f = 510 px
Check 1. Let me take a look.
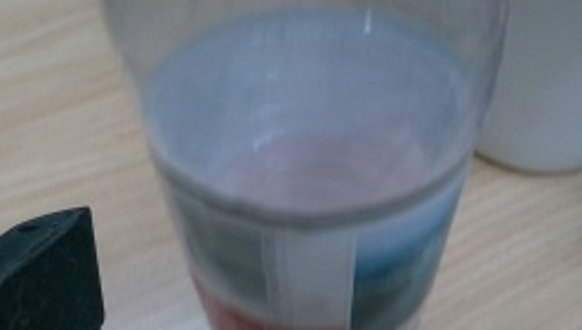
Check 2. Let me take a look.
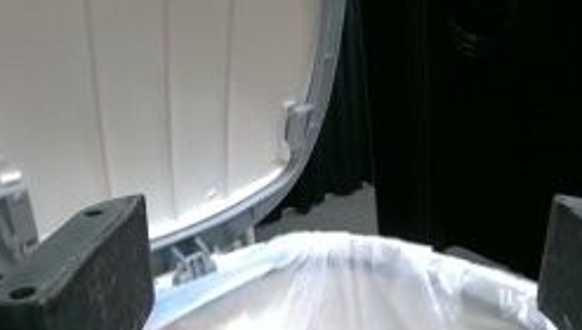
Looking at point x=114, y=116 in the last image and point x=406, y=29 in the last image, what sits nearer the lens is point x=114, y=116 in the last image.
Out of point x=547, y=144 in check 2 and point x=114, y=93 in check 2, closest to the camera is point x=114, y=93 in check 2.
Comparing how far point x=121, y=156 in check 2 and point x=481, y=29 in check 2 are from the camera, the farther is point x=481, y=29 in check 2.
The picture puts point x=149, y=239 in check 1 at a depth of 22.7 centimetres.
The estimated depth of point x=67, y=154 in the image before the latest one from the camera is 26.4 centimetres.
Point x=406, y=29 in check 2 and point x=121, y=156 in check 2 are 113.2 centimetres apart.
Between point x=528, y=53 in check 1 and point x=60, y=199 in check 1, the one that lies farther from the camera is point x=60, y=199 in check 1.
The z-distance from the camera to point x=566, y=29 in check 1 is 19.6 centimetres.
